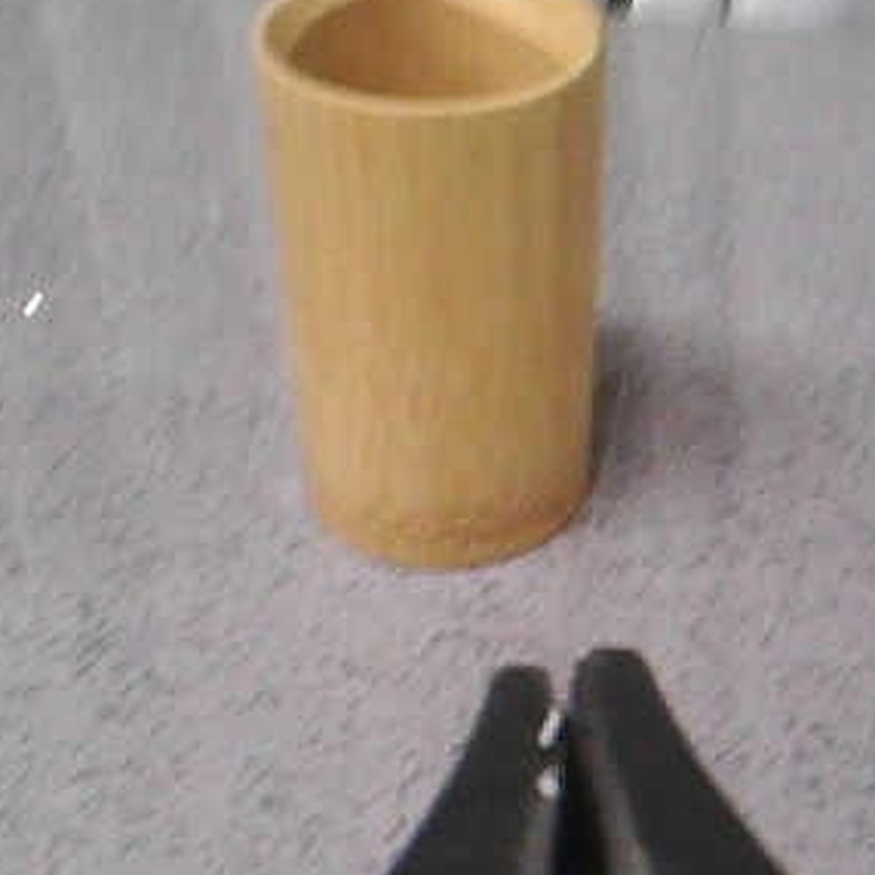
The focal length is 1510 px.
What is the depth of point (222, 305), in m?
0.48
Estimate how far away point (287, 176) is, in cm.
32.9
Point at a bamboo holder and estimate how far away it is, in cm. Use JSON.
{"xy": [437, 250], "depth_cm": 32.8}
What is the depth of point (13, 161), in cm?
55.6
